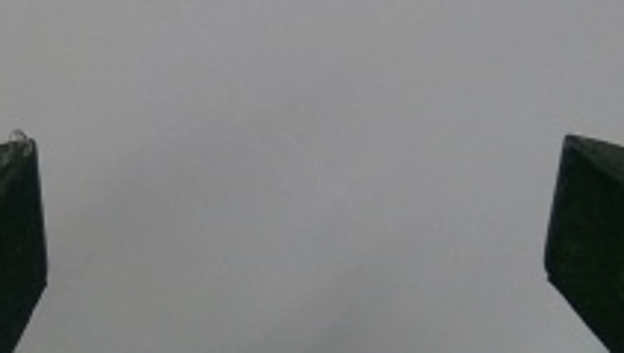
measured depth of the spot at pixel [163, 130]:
21.2 cm.
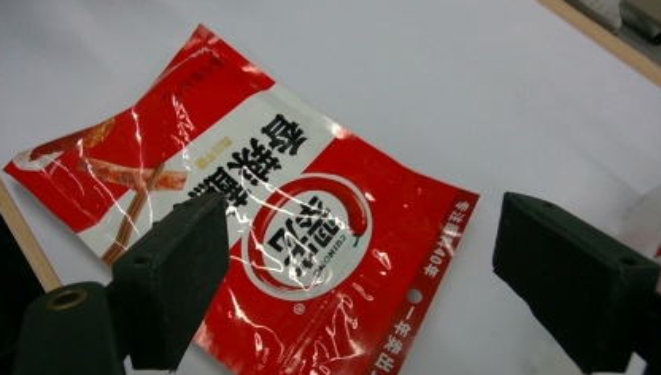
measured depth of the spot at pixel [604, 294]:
6.5 cm.
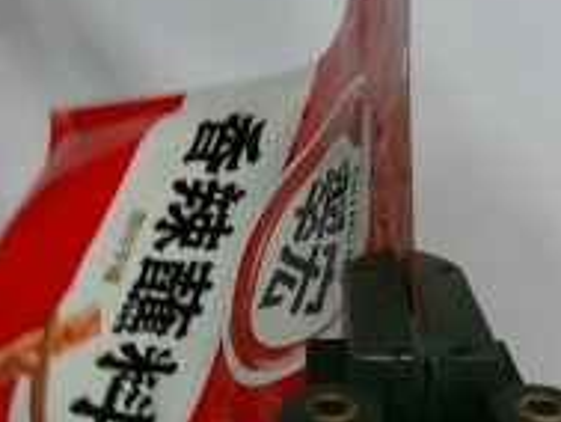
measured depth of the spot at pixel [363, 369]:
7.9 cm.
